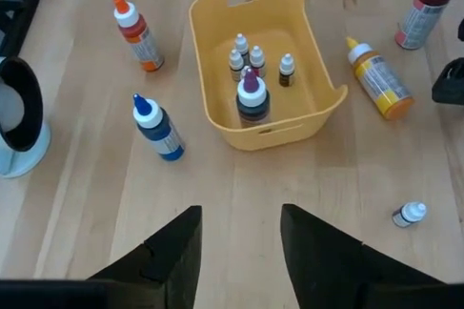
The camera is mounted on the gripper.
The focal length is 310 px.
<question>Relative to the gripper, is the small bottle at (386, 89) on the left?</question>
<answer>no</answer>
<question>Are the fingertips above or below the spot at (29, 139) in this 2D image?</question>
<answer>below</answer>
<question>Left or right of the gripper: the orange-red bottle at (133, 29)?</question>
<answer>left</answer>
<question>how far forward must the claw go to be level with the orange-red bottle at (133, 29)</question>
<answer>0.323m</answer>
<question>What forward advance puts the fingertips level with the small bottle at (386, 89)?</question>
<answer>0.261m</answer>
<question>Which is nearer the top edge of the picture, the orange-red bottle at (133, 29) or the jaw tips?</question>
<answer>the orange-red bottle at (133, 29)</answer>
